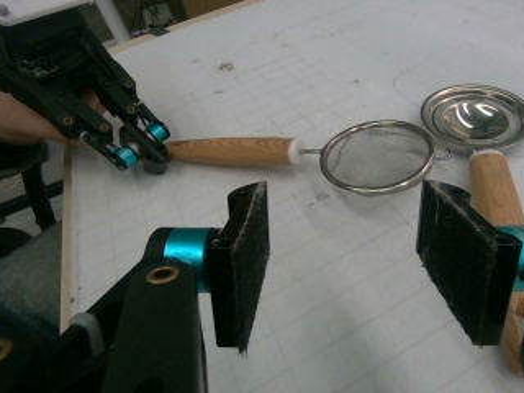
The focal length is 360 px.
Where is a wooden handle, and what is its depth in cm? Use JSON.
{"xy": [241, 151], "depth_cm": 24.9}
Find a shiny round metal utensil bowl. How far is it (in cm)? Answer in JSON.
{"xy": [477, 118], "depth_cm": 24.1}
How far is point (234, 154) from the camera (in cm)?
25.2
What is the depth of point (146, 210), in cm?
25.1
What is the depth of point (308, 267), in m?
0.195
